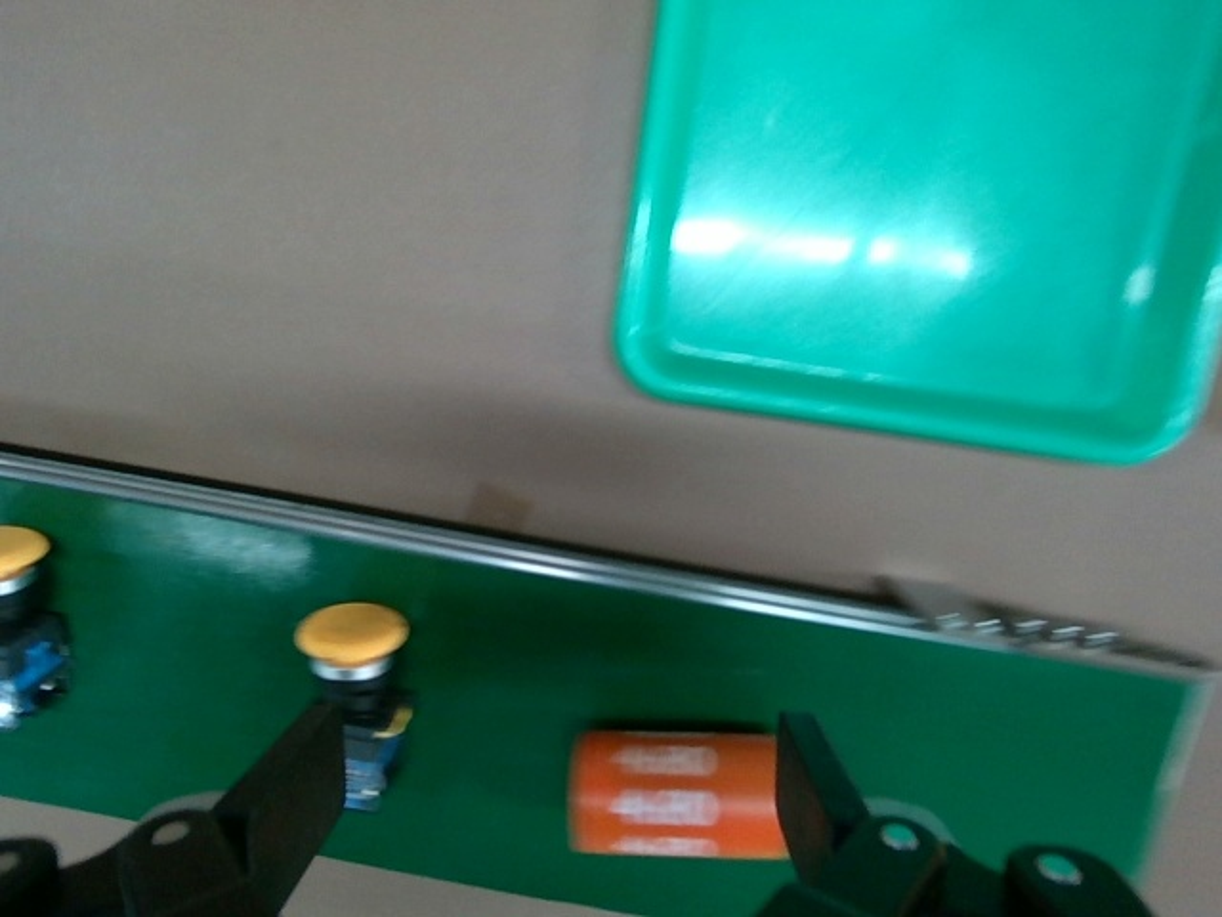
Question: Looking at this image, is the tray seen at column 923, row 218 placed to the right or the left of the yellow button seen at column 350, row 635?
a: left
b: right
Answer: b

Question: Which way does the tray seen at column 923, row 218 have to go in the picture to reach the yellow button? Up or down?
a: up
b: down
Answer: b

